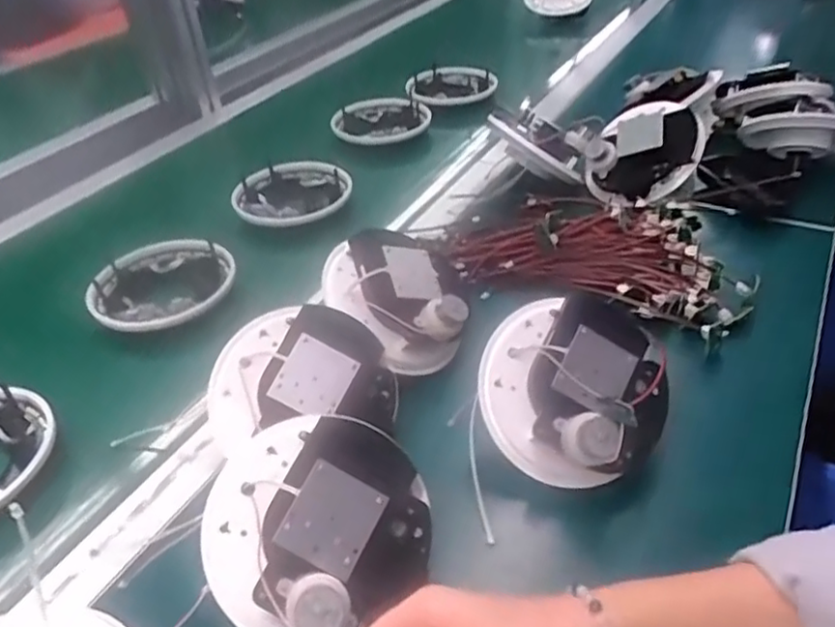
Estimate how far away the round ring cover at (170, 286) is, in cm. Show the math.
Endpoints: (86, 309), (234, 260)
Real size ≈ 15.0 cm
Size in pixels = √((234 - 86)² + (309 - 260)²) = 156 px
Focal length ≈ 650 px
Distance from the camera = focal length × real size / size in pixels = 650 × 15.0 / 156 = 62.5 cm
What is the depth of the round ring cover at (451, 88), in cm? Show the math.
Endpoints: (404, 86), (497, 86)
Real size ≈ 13.9 cm
Size in pixels = 497 - 404 = 93 px
Distance from the camera = focal length × real size / size in pixels = 650 × 13.9 / 93 = 97.2 cm
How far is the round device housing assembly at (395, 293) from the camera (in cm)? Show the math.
Endpoints: (340, 243), (455, 355)
Real size ≈ 13.0 cm
Size in pixels = √((455 - 340)² + (355 - 243)²) = 161 px
Distance from the camera = focal length × real size / size in pixels = 650 × 13.0 / 161 = 52.5 cm
